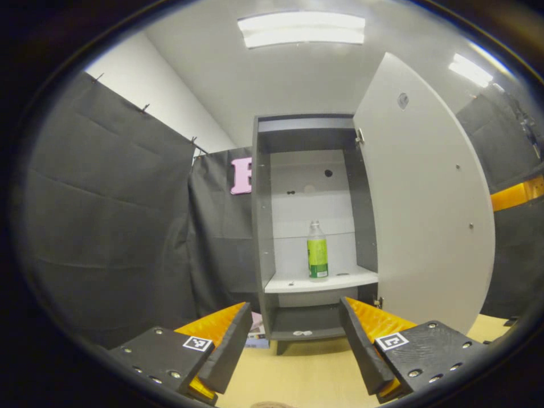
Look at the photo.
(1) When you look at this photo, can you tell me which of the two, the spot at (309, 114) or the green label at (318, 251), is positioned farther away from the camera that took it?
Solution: Probably the spot at (309, 114).
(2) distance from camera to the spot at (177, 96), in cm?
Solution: Depth: 166.1 centimeters.
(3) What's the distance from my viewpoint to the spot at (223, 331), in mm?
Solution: The spot at (223, 331) sits about 89 millimeters away.
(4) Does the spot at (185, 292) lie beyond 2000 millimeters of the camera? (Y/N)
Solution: N.
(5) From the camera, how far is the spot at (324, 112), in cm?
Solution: Roughly 60.4 centimeters from the viewpoint.
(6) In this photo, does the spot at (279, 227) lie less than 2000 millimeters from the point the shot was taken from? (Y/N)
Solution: Y.
